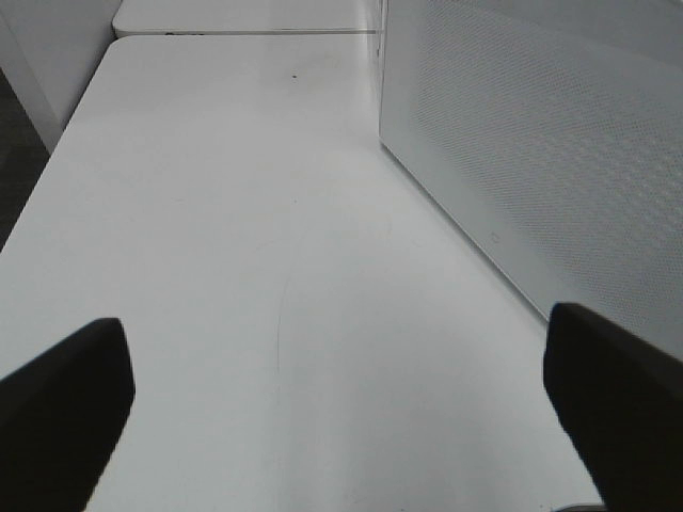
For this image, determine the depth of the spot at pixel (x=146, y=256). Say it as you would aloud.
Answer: Four hundred fifty-seven millimetres.
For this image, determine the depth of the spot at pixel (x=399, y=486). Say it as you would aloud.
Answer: Three hundred thirty-two millimetres.
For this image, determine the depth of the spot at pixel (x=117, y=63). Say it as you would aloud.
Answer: Six hundred sixty-three millimetres.
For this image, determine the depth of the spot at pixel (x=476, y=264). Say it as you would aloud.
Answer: Four hundred forty-eight millimetres.
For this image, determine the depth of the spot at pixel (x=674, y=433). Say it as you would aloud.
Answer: Eighty-one millimetres.
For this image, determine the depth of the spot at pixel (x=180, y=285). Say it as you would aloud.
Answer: Four hundred thirty-six millimetres.
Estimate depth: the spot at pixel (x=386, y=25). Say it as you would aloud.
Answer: Four hundred fifty-one millimetres.
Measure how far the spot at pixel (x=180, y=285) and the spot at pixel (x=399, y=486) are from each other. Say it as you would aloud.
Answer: Two hundred thirty millimetres.
